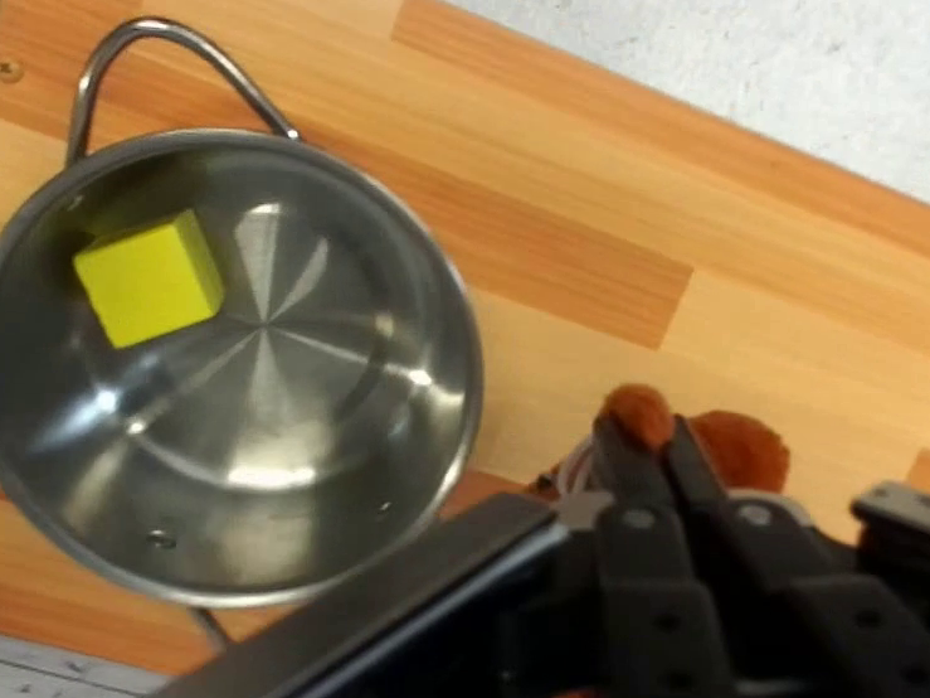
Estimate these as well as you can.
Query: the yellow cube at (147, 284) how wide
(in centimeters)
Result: 3.7
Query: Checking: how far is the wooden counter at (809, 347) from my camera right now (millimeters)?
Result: 318
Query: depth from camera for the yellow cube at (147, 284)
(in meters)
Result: 0.265
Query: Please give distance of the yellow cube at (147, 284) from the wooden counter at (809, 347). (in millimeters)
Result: 215
